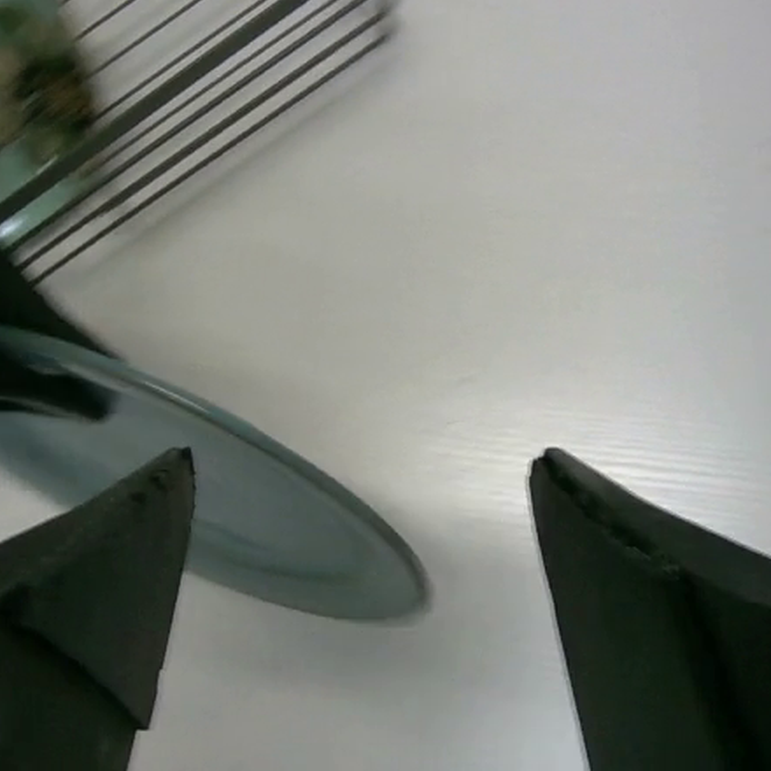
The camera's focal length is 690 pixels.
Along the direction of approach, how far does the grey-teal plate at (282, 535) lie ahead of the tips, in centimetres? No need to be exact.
Around 5 centimetres
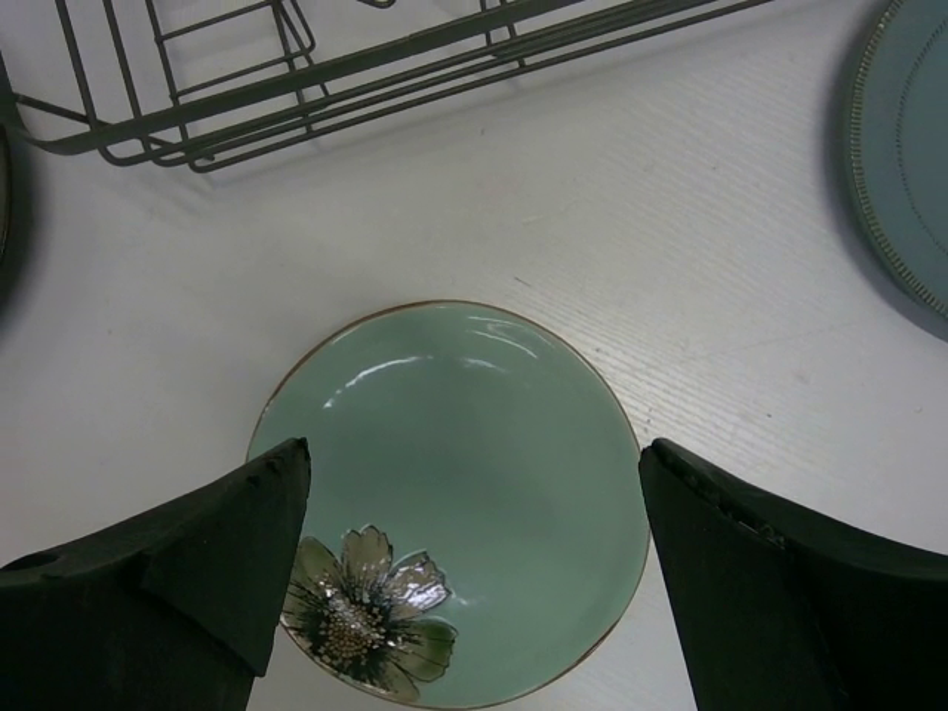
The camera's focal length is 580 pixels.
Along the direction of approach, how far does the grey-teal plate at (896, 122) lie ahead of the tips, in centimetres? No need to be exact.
Around 19 centimetres
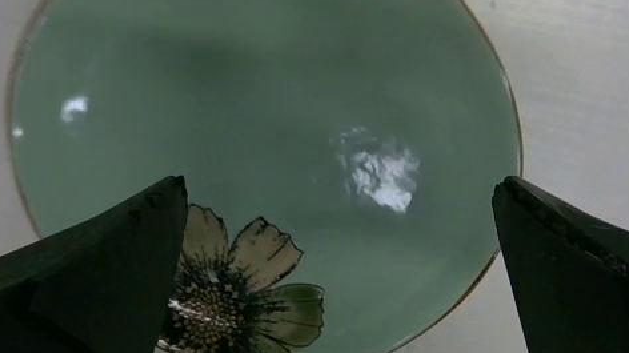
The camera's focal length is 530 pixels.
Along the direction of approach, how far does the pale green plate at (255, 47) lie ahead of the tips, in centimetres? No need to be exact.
Around 7 centimetres
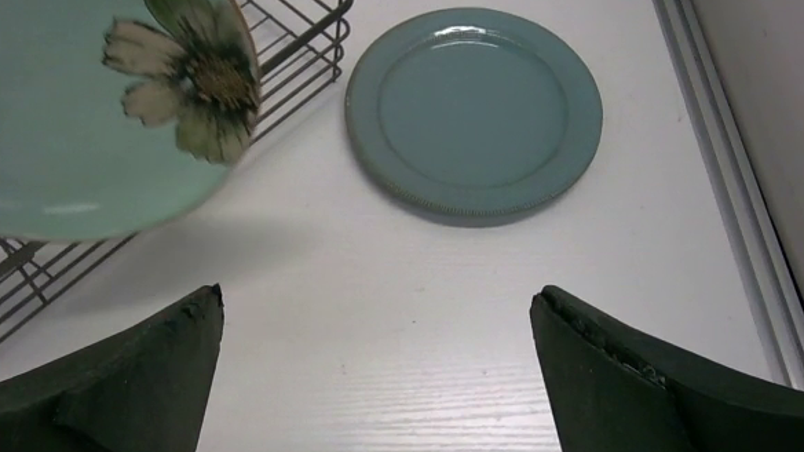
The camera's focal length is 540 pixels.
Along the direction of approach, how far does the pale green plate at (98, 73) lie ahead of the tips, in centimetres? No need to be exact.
Around 15 centimetres
